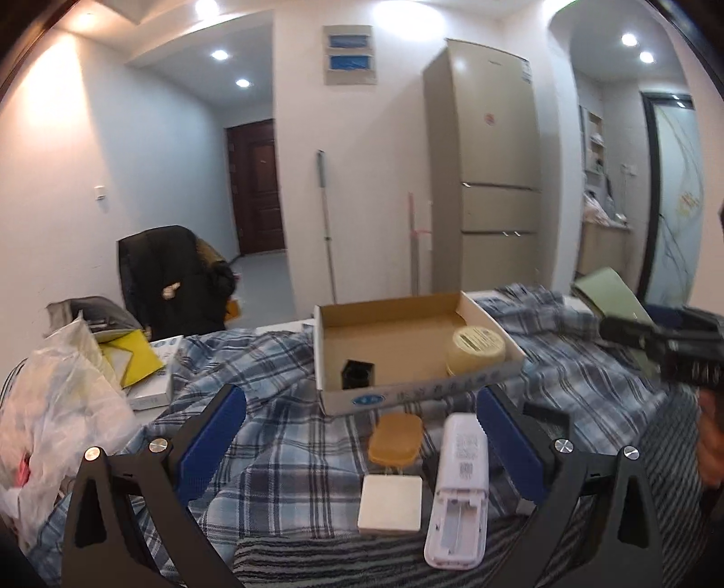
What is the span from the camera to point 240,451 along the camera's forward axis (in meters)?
0.216

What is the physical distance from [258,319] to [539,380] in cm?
211.9

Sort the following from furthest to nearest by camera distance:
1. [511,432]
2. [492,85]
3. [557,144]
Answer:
1. [557,144]
2. [492,85]
3. [511,432]

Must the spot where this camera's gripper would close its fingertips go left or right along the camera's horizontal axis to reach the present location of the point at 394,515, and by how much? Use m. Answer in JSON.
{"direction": "right", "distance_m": 0.023}

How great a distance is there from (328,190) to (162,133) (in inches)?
76.30

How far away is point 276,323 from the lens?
2.051m

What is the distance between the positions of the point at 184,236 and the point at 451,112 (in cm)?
148.0

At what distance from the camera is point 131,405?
253mm

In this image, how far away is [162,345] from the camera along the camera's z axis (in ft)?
1.244

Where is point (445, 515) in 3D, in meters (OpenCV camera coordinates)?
(0.056, 0.140, 0.141)

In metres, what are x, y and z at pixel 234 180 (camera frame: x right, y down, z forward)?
(-1.975, -1.937, 3.669)

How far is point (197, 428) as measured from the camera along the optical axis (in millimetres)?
70

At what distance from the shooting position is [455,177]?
4.077 ft

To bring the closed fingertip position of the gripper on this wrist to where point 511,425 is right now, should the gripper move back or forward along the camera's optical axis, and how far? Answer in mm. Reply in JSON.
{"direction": "back", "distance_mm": 55}

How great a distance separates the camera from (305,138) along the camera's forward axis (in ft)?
4.697

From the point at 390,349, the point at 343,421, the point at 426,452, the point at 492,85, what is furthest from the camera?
the point at 492,85

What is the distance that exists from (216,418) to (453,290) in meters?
1.547

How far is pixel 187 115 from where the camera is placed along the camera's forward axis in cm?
212.6

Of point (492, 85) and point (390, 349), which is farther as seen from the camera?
point (492, 85)

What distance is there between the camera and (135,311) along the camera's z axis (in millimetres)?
1073

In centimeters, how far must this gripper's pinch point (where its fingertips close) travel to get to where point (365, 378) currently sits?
14.6

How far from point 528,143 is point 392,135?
2.671 feet

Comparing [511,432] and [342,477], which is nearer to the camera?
[511,432]

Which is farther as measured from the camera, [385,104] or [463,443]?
[385,104]

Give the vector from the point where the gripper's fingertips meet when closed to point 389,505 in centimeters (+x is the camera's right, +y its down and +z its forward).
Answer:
(2.0, 11.0, 3.2)

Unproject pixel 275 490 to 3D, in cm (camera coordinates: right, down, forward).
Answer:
(-7.2, 15.5, 18.7)

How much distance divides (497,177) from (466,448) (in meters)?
1.379
